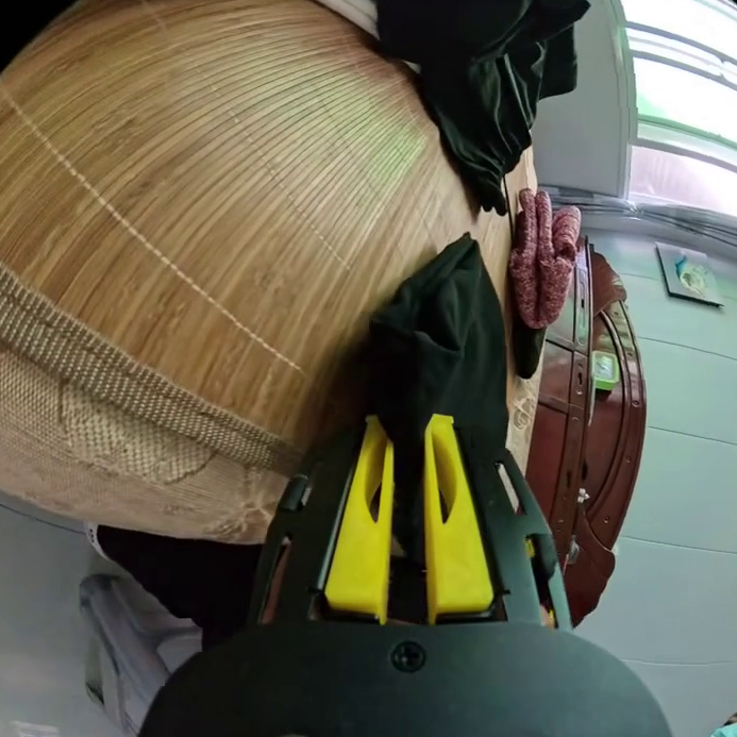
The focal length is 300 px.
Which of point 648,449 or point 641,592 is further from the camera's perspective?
point 648,449

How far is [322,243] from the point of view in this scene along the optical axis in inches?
6.75

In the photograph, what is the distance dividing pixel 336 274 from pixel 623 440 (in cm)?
158.4

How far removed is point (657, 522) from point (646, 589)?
33.3cm

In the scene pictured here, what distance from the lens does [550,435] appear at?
1102mm

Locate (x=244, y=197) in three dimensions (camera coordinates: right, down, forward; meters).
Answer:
(-0.059, -0.081, 0.125)

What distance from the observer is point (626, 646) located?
0.604 m

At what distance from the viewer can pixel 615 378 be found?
3.992ft

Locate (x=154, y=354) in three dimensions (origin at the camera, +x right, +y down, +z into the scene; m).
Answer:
(-0.089, -0.009, 0.110)

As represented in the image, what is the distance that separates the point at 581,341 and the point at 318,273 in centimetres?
159.7

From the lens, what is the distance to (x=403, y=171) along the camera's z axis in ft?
0.803

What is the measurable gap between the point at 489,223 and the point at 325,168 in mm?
489

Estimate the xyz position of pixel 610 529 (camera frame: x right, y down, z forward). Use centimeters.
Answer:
(108.0, 67.9, 92.1)

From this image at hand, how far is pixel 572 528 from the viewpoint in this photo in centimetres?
90.8

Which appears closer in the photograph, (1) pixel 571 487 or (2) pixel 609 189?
(1) pixel 571 487

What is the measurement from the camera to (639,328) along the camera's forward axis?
1.402 meters

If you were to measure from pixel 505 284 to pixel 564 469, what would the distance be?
0.833 metres

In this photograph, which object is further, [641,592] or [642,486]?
[642,486]

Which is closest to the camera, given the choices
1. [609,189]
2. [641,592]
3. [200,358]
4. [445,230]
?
[200,358]

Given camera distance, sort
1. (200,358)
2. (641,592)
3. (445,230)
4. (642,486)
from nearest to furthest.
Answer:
1. (200,358)
2. (445,230)
3. (641,592)
4. (642,486)

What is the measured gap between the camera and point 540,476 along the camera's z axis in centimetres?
102.7

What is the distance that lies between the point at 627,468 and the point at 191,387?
163.2 cm

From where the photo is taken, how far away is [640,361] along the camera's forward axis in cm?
125.9
